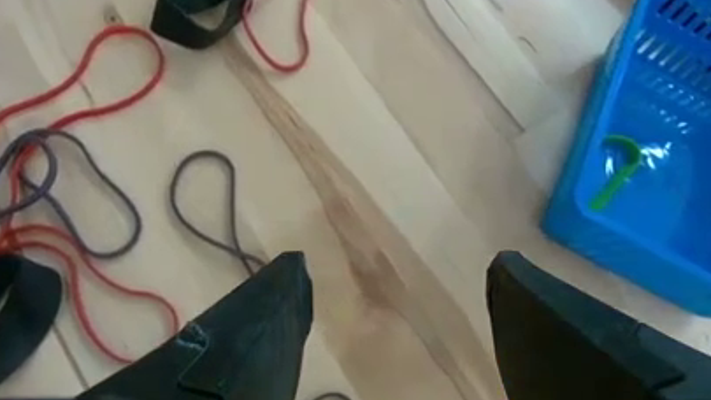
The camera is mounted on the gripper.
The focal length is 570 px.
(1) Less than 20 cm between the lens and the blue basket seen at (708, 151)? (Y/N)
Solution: N.
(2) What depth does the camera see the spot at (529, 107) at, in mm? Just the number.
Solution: 299
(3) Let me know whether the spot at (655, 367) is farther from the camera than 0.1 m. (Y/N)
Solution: N.
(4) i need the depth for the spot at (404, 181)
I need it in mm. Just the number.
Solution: 272
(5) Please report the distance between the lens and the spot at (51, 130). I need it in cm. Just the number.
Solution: 24.8
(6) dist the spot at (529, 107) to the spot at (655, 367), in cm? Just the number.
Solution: 25.0
